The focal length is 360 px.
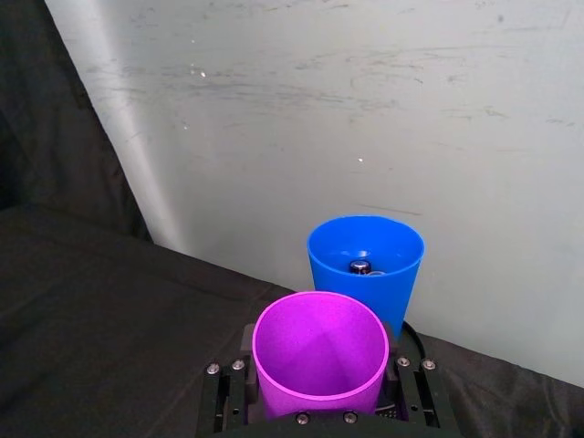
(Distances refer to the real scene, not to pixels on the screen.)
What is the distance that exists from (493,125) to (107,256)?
571 millimetres

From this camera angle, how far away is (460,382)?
300 millimetres

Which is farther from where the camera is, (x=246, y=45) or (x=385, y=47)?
(x=246, y=45)

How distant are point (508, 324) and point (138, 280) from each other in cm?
62.8

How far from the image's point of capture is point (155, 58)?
722 mm

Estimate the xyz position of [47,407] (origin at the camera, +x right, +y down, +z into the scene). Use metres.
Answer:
(-0.223, 0.172, 0.327)

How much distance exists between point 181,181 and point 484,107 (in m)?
0.671

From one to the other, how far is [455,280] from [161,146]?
702mm

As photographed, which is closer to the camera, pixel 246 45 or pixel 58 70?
pixel 246 45

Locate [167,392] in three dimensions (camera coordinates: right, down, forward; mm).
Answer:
(-113, 159, 328)

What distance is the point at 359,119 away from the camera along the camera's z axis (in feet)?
1.897

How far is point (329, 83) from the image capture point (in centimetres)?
57.0

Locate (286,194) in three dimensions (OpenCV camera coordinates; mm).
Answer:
(-9, -51, 740)

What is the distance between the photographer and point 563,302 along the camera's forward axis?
56.8 centimetres

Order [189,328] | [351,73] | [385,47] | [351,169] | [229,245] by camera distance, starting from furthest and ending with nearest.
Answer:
[229,245] → [351,169] → [351,73] → [385,47] → [189,328]

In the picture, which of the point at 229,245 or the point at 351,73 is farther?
the point at 229,245

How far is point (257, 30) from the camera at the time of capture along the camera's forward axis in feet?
1.921

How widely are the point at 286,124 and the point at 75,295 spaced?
42.6 cm

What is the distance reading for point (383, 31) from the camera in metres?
0.494

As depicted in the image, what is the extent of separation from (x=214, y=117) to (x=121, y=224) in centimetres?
37.0

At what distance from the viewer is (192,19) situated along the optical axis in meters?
0.635

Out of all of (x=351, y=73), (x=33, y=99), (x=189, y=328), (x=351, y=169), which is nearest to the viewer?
(x=189, y=328)

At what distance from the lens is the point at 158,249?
1.694 ft
